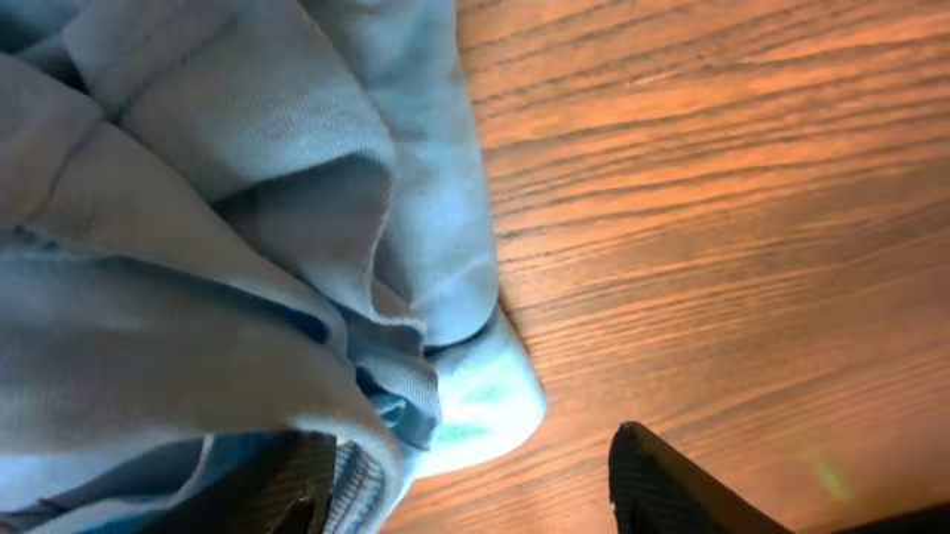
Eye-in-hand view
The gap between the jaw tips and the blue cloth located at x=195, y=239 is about 2.4 in.
